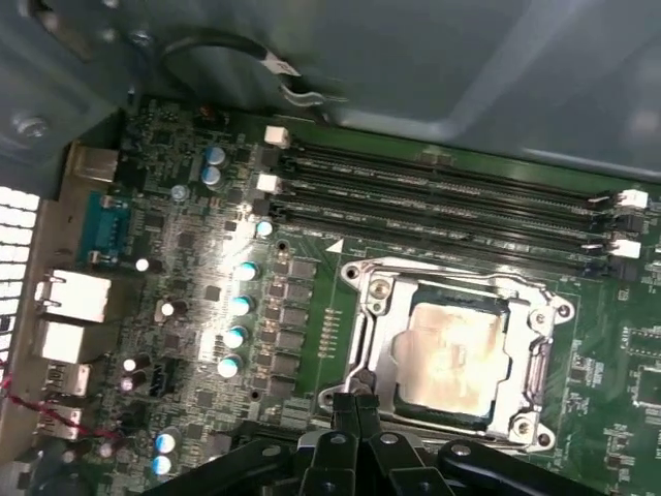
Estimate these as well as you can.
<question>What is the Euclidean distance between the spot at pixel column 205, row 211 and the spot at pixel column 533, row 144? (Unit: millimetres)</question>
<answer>approx 143 millimeters</answer>
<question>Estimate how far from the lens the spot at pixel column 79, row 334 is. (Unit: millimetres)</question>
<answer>The camera is 153 millimeters from the spot at pixel column 79, row 334.</answer>
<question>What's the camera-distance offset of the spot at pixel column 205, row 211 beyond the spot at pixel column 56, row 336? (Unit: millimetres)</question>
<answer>Around 30 millimeters, I think.</answer>
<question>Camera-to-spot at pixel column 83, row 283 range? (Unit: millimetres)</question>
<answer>Estimated at 153 millimeters.</answer>
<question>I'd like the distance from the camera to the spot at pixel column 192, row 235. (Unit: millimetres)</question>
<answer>I'd estimate 182 millimeters.</answer>
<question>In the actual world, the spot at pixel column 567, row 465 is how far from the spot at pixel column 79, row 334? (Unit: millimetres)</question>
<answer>~208 millimeters</answer>
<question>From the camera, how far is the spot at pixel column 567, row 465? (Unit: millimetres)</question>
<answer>Maybe 176 millimeters.</answer>
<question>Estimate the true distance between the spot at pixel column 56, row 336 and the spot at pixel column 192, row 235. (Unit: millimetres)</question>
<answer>~65 millimeters</answer>
